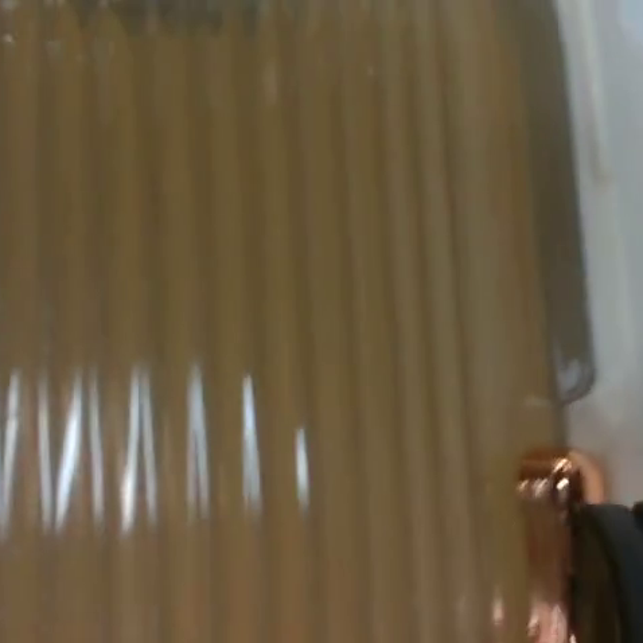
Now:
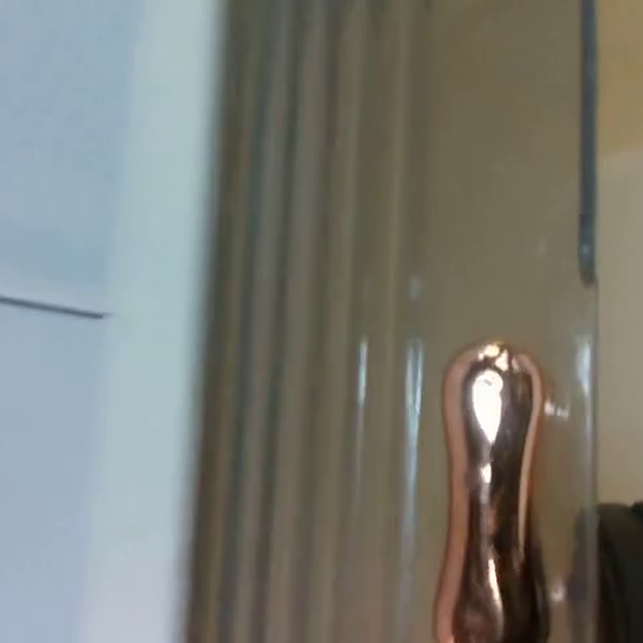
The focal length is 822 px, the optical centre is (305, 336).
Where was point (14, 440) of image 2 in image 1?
out of view
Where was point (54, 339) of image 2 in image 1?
out of view
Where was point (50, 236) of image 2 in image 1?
out of view
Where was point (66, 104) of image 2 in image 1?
out of view
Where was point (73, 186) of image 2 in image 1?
out of view
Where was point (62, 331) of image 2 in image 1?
out of view
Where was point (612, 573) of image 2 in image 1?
on the gripper
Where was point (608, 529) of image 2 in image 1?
on the gripper
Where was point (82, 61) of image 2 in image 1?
out of view
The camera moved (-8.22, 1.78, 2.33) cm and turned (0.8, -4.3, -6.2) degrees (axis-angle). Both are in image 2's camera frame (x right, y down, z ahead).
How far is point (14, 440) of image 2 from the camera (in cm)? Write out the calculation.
In image 1: out of view, so can't triangulate
Depth ≈ 39.2 cm
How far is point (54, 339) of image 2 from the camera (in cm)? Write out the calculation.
In image 1: out of view, so can't triangulate
Depth ≈ 39.4 cm
